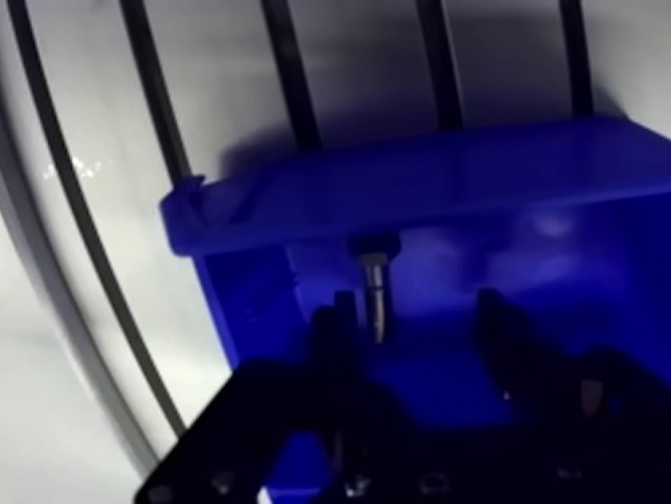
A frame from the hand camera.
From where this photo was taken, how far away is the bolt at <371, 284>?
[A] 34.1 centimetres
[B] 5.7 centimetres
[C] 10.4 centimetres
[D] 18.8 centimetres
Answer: D
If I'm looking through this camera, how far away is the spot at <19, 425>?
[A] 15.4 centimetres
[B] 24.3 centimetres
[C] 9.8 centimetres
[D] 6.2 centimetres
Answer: B
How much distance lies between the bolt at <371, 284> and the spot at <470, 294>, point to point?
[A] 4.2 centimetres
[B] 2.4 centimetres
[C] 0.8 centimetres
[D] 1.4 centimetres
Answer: A
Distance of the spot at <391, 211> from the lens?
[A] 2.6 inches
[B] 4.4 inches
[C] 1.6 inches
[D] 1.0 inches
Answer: B
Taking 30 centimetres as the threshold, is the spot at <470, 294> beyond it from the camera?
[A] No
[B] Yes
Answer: A
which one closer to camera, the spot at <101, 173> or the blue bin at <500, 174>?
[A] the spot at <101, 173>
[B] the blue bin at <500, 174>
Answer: B
